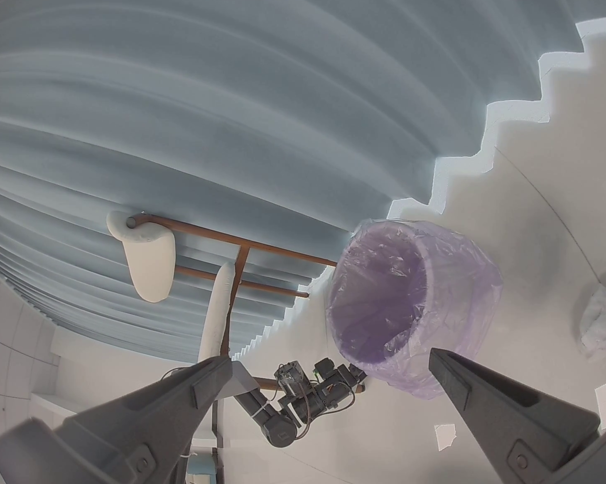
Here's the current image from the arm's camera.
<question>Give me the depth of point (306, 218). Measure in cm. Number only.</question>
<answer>68.4</answer>
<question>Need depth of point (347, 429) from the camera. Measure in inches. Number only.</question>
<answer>20.7</answer>
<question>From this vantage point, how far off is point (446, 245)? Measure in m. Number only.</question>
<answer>0.232</answer>
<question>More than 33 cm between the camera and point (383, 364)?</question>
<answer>no</answer>
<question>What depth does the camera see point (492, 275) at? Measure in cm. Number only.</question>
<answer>20.7</answer>
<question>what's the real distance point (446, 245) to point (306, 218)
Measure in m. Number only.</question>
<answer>0.488</answer>
